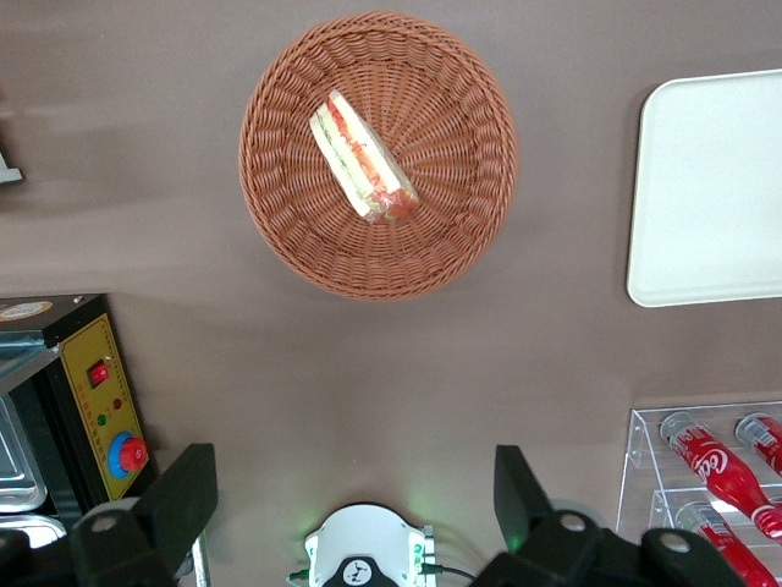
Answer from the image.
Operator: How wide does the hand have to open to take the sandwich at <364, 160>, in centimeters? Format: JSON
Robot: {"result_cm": 5.5}
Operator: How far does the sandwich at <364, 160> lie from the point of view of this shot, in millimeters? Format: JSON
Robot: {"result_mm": 449}
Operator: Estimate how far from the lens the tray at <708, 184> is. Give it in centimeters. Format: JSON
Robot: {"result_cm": 55.2}
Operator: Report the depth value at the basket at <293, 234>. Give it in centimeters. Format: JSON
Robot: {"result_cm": 54.7}
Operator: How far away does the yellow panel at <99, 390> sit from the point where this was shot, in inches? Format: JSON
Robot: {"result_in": 23.0}
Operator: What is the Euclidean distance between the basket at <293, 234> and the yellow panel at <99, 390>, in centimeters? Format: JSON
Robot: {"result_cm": 31.6}
